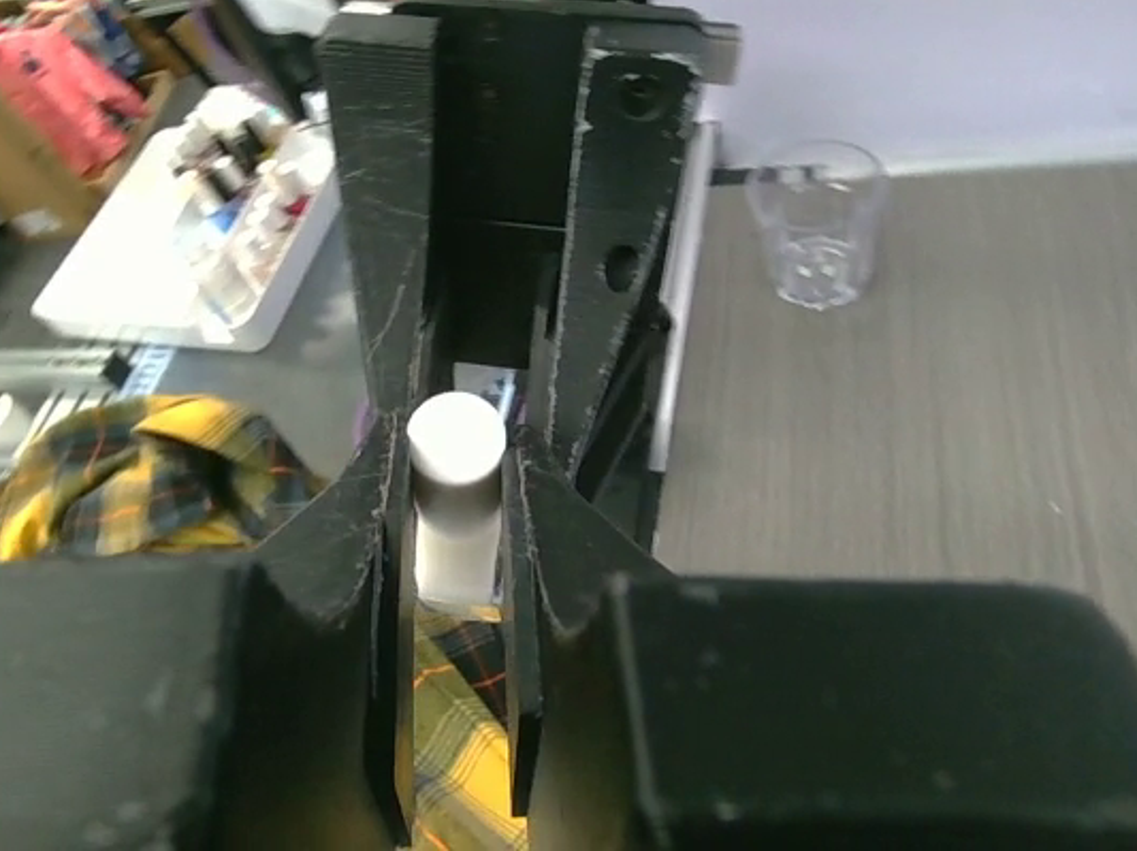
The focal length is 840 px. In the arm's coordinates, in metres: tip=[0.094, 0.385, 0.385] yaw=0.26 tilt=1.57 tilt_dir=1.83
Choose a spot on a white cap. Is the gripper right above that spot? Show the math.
White cap: pixel (455, 446)
Going straight down, the gripper lands at: (692, 823)
Offset right in the picture ≈ 0.005 m (measured in the arm's xy plane; from this camera angle, the point appears left of the landing spot)
Offset up in the picture ≈ -0.013 m (measured in the arm's xy plane; from this camera angle, the point appears above the landing spot)
Picture right, in the arm's axes = (cos(yaw), sin(yaw)) = (cos(0.26), sin(0.26)) = (0.966, 0.257)
Picture up, in the arm's axes = (-sin(yaw), cos(yaw)) = (-0.257, 0.966)
Move = offset right × picture right + offset up × picture up = 0.005 × (0.966, 0.257) + (-0.013) × (-0.257, 0.966) = (0.008, -0.011) m
New position = tip + move = (0.094, 0.385) + (0.008, -0.011) = (0.102, 0.374) m
Length of the move = √(0.008² + (-0.011)²) = 0.014 m
Lined up (within 0.02 m)? 0.014 < 0.02, so yes
